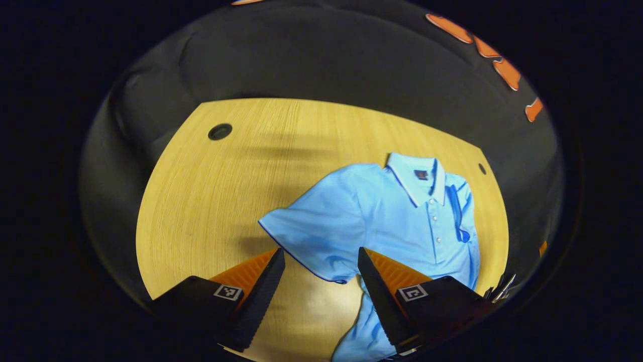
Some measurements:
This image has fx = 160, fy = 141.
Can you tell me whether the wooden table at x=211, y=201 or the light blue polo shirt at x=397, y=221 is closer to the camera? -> The wooden table.
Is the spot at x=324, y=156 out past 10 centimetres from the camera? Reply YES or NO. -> YES.
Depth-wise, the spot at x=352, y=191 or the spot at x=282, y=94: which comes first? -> The spot at x=352, y=191.
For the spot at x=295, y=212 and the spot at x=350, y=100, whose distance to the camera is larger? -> The spot at x=350, y=100.
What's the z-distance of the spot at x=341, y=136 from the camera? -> 31.0 centimetres.
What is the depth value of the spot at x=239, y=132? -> 27.7 centimetres.
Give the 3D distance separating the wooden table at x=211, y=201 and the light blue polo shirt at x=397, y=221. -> 29.1 centimetres.
